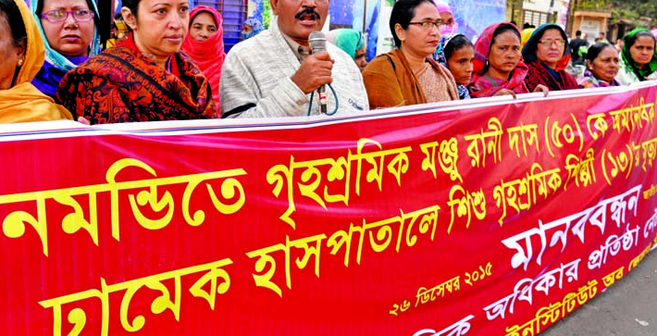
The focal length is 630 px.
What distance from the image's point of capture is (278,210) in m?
2.05

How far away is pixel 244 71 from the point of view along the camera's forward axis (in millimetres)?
2527

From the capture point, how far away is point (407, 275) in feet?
8.45

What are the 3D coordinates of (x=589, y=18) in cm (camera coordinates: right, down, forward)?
(1232, -702, 2972)

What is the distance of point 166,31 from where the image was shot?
2174 millimetres

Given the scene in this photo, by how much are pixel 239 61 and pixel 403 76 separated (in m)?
1.04

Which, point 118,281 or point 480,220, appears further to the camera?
point 480,220

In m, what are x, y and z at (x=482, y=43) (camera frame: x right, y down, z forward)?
(1.03, -0.83, 4.21)

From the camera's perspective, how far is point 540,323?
3.54 meters

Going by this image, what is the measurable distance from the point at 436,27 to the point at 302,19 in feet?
3.35

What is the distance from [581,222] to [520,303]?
30.6 inches

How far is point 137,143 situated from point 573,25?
1231 inches

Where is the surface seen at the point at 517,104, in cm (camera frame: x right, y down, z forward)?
(94, -32, 315)

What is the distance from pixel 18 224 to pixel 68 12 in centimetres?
138

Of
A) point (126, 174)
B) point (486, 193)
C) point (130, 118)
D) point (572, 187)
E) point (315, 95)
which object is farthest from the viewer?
point (572, 187)

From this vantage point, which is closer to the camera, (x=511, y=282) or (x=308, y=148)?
(x=308, y=148)

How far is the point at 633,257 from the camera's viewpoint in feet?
15.0

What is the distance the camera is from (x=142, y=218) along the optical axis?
1743 millimetres

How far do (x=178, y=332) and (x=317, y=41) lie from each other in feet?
3.62

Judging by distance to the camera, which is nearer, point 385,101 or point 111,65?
point 111,65

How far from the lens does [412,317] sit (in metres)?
2.63

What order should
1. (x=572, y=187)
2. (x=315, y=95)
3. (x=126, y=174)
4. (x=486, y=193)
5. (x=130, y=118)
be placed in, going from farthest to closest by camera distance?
1. (x=572, y=187)
2. (x=486, y=193)
3. (x=315, y=95)
4. (x=130, y=118)
5. (x=126, y=174)

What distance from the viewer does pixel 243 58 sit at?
8.36 feet
